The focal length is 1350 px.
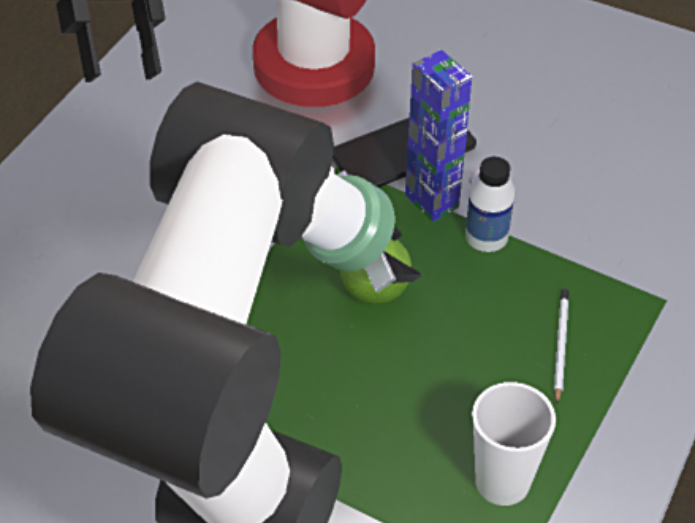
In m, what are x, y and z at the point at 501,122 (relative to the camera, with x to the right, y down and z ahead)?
(0.173, -0.156, 1.513)

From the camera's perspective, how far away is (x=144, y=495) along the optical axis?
119.6 cm

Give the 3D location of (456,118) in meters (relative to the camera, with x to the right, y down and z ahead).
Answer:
(0.107, -0.140, 1.316)

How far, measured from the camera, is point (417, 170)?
1388 millimetres

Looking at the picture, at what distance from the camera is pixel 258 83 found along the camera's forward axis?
154.7 cm

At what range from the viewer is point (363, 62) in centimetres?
152.6

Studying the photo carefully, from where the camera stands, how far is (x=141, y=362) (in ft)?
2.334

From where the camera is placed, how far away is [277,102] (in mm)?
1533

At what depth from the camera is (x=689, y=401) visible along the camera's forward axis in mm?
1264

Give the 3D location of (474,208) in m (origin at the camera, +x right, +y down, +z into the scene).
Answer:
(0.127, -0.053, 1.349)

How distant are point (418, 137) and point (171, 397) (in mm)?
699

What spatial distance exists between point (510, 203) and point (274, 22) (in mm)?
402

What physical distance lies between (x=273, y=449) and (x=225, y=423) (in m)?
0.173

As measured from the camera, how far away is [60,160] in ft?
4.819

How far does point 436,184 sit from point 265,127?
432 mm

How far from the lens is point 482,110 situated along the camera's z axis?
1.527 metres
